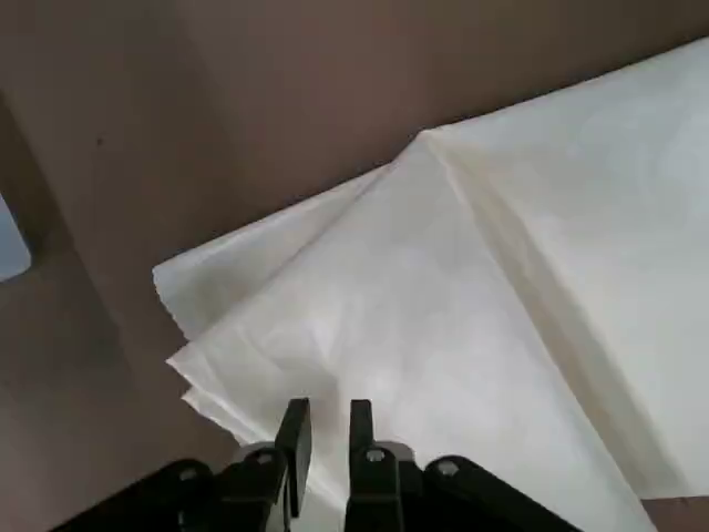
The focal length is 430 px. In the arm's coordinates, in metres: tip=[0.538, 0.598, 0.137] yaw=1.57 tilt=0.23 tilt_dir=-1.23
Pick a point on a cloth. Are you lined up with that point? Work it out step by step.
Cloth: pixel (443, 321)
Where the gripper would land: (379, 327)
Offset right in the image ≈ 0.037 m
Offset up in the image ≈ 0.005 m
Image right, in the arm's axes = (cos(yaw), sin(yaw)) = (cos(1.57), sin(1.57)) = (0.001, 1.000)
Image up, in the arm's axes = (-sin(yaw), cos(yaw)) = (-1.000, 0.001)
Move = offset right * image right + offset up * image up = 0.037 * (0.001, 1.000) + 0.005 * (-1.000, 0.001) = (-0.005, 0.037) m
New position = tip + move = (0.538, 0.598) + (-0.005, 0.037) = (0.533, 0.635) m
Distance to move = sqrt((-0.005)^2 + 0.037^2) = 0.037 m
Lined up (within 0.02 m)? 0.037 >= 0.02, so no
